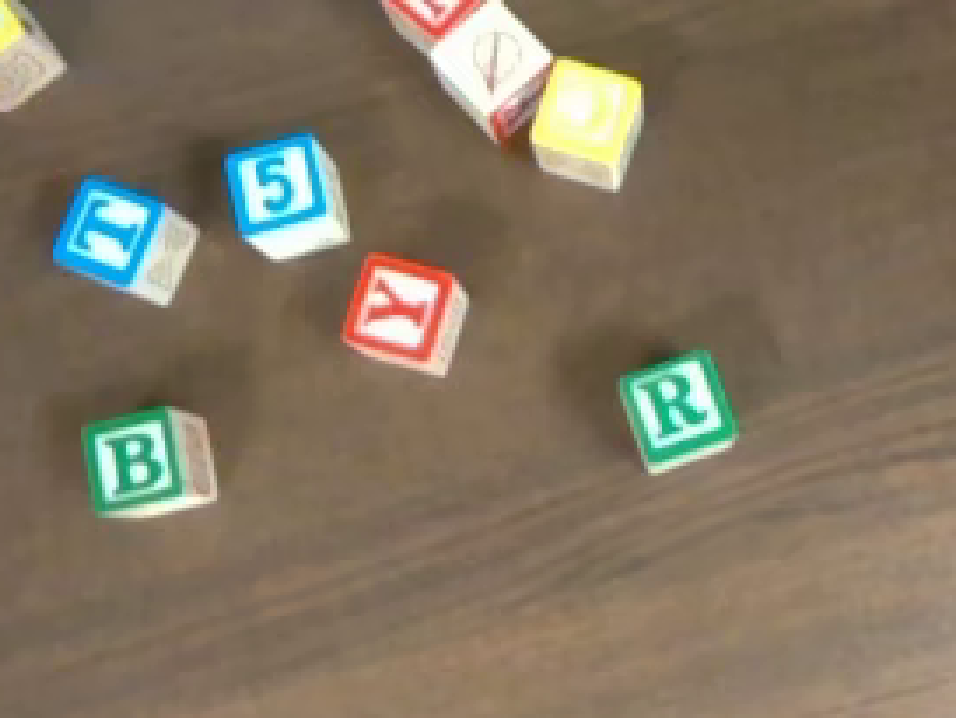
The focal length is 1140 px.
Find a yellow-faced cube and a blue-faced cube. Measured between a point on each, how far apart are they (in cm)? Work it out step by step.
Yellow-faced cube: at (593, 96), depth ≈ 37.2 cm
Blue-faced cube: at (127, 243), depth ≈ 37.4 cm
Difference in the image plane ≈ 16.1 cm
Depth difference = 37.4 − 37.2 = 0.2 cm
Total distance = √(difference in the image plane² + depth difference²) = √(16.1² + 0.2²) = 16.1 cm
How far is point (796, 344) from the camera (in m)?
0.389
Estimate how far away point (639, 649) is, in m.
0.378
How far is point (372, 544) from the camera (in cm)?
38.7
